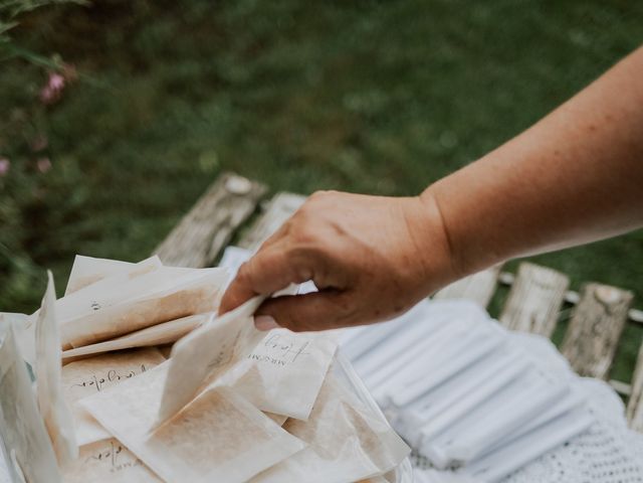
viewer distance to the kraft paper pouch seen at (53,380) = 633 mm
